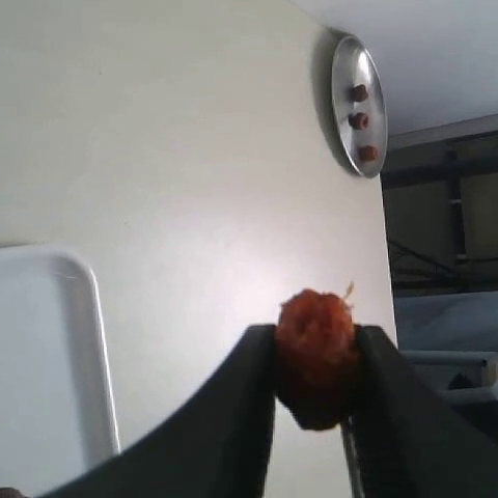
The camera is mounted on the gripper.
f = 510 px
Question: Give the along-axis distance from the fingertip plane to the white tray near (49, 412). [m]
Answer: 0.143

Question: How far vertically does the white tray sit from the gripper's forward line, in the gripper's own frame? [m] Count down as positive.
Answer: 0.136

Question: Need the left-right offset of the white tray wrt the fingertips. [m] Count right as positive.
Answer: -0.156

